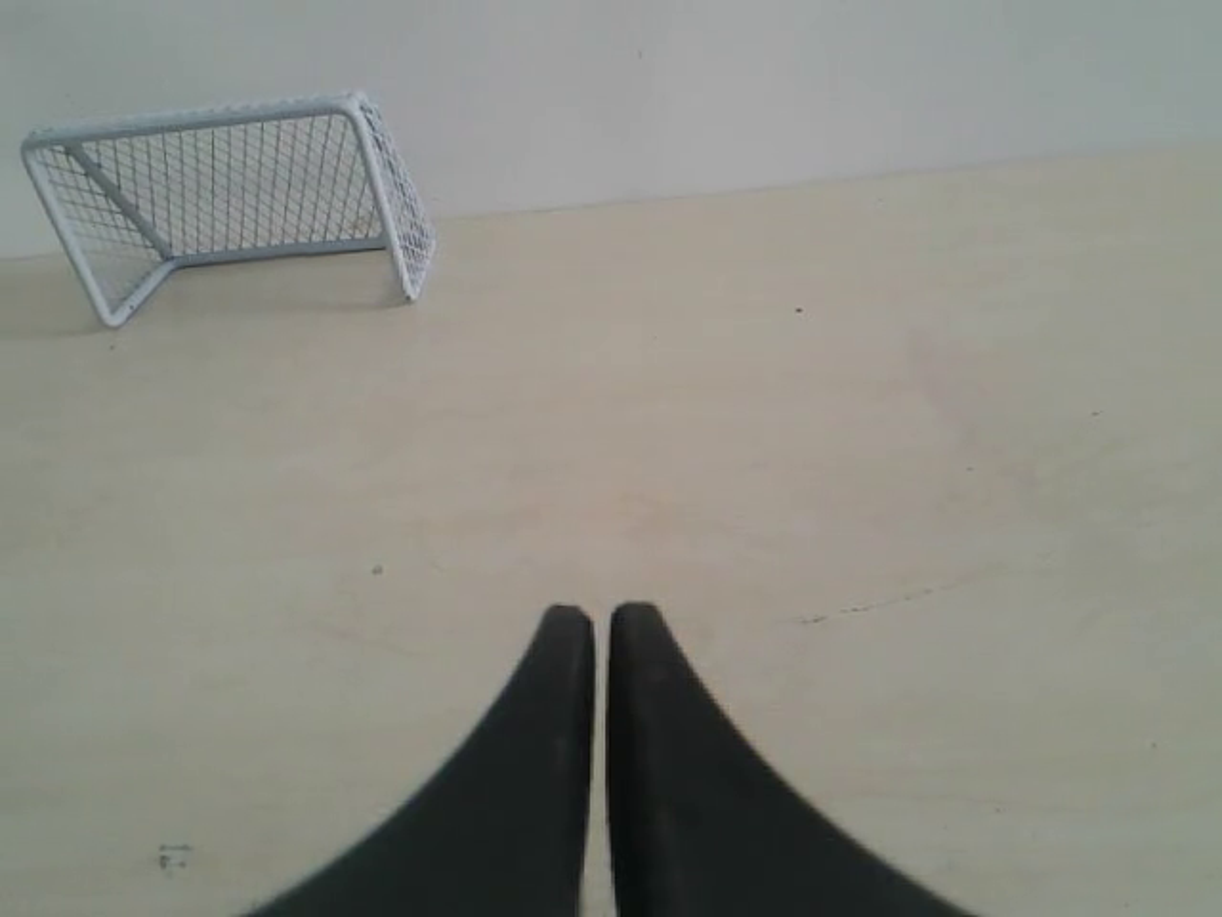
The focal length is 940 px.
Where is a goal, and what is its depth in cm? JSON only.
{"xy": [231, 191], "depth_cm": 67.1}
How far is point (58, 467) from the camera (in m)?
0.49
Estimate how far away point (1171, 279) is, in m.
0.51
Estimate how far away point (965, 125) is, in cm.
65.0
